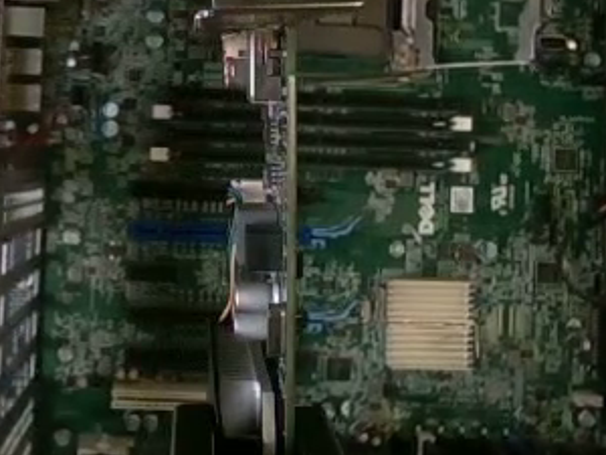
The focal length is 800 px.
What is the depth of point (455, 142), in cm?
40.6
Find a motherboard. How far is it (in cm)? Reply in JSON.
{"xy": [453, 180], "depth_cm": 40.7}
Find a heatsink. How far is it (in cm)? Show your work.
Pixel: (429, 312)
Edges: (430, 280), (430, 371)
Size in pixels = 371 − 280 = 91 px
Actual size ≈ 4.5 cm
Distance = focal length × actual size / size in pixels = 800 × 4.5 / 91 = 39.6 cm
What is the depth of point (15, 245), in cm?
34.0
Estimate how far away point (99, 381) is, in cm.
40.0
